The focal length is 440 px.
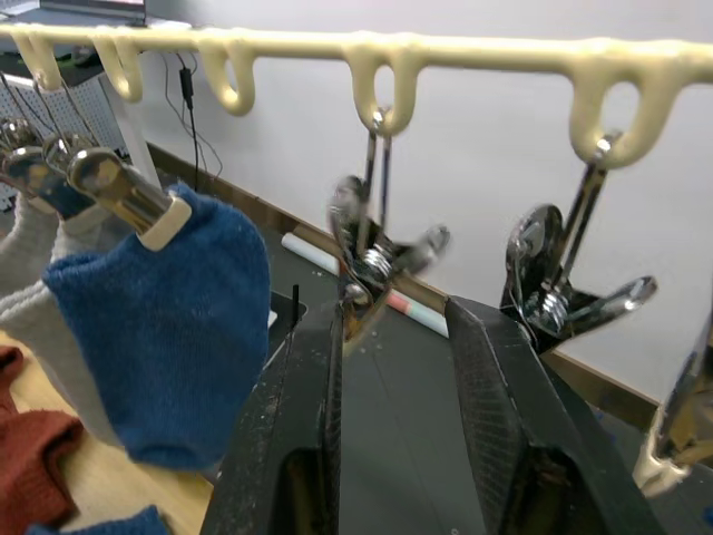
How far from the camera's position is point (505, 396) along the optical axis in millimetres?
66

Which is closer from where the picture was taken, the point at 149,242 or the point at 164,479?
the point at 149,242

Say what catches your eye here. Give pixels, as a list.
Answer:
- metal clip (372, 258)

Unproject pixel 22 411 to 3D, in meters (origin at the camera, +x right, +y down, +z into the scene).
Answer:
(-0.236, 0.104, 0.303)

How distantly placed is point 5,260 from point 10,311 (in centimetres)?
2.6

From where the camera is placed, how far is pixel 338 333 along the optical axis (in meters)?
0.082

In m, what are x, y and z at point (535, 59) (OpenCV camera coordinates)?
(0.029, -0.033, 0.070)

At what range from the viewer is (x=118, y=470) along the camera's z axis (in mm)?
283

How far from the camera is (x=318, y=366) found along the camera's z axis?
0.237 feet

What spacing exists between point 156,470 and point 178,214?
208 millimetres

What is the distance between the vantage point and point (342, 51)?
81 mm

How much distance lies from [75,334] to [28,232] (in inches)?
2.13

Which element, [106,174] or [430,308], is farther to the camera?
[430,308]

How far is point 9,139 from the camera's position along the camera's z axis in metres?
0.148

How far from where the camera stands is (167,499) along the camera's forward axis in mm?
276

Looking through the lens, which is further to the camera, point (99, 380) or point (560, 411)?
point (99, 380)

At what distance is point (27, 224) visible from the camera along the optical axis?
0.184 m

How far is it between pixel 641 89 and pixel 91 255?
0.591 ft
